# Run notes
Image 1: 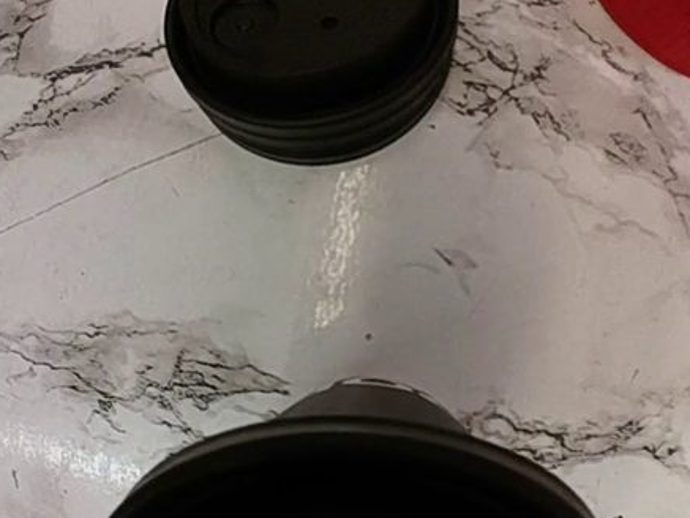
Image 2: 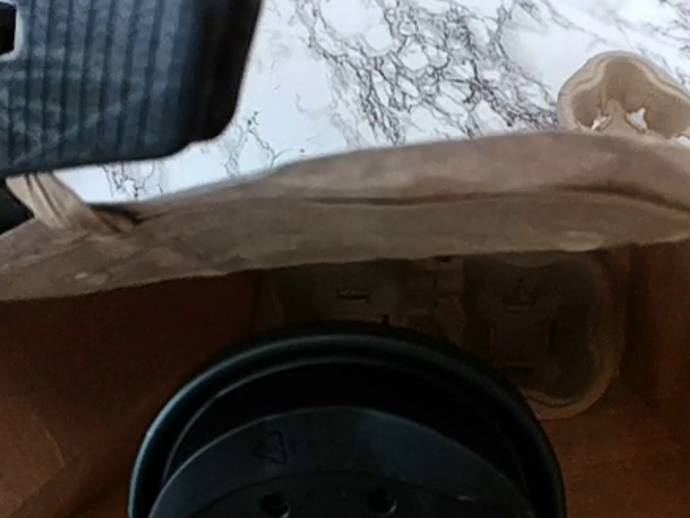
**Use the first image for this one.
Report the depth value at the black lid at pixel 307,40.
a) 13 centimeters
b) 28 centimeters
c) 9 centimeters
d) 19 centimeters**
a

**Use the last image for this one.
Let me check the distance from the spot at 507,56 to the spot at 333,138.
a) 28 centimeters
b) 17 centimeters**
b

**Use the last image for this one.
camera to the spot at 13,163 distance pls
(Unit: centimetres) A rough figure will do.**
4 centimeters

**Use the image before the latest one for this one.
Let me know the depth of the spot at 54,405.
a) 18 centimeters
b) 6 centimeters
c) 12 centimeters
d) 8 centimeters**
a

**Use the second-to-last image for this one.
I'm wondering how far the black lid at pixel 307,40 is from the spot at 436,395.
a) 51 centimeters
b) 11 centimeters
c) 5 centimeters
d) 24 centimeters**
b

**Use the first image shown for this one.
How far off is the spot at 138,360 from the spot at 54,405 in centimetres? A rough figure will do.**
4 centimeters

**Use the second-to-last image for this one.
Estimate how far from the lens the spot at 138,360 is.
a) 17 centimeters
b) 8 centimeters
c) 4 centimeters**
a

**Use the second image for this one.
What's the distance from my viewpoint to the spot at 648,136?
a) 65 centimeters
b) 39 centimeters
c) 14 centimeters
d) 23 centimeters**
b

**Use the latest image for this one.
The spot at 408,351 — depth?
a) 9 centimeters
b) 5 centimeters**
a

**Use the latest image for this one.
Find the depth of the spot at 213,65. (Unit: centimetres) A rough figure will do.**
4 centimeters

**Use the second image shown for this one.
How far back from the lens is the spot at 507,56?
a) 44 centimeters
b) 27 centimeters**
a

